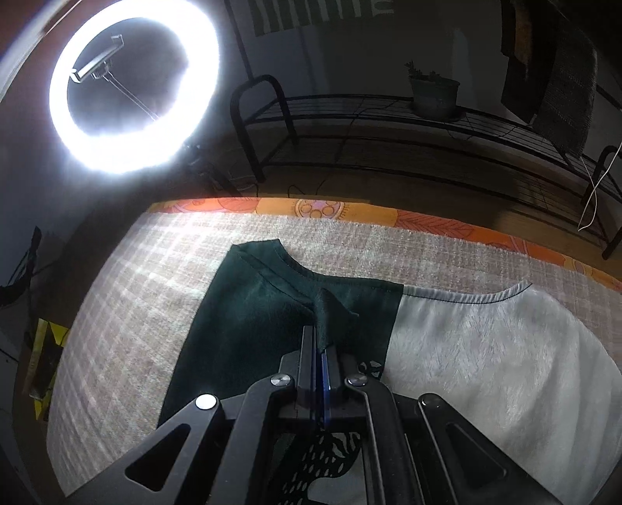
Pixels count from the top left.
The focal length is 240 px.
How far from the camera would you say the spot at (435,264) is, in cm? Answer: From the viewpoint of this photo, the spot at (435,264) is 17.4 cm away.
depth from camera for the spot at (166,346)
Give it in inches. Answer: The camera is separated from the spot at (166,346) by 7.4 in.
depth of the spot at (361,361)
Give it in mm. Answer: Seen from the camera, the spot at (361,361) lies at a depth of 140 mm.
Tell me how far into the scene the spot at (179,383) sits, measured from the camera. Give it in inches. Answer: The distance between the lens and the spot at (179,383) is 6.2 in.
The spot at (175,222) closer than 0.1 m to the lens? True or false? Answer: False.
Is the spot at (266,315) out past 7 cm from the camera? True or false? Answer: True.
